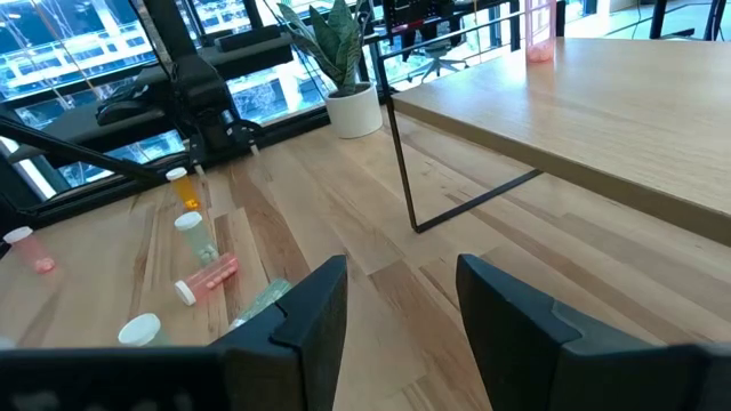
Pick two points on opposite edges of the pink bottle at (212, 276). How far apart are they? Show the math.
Actual span ≈ 6.8 cm
Opposite edges: (178, 296), (238, 262)
Apparent span = √((238 − 178)² + (296 − 262)²) = 69 px
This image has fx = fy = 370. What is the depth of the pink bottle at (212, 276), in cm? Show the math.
Depth = focal length × actual span ÷ apparent span = 370 × 6.8 ÷ 69 = 36.5 cm
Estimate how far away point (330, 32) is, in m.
0.602
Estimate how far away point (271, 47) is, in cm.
101.9
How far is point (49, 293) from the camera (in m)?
0.445
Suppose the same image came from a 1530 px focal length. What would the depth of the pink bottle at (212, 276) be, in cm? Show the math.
Depth = focal length × actual span ÷ apparent span = 1530 × 6.8 ÷ 69 = 150.8 cm
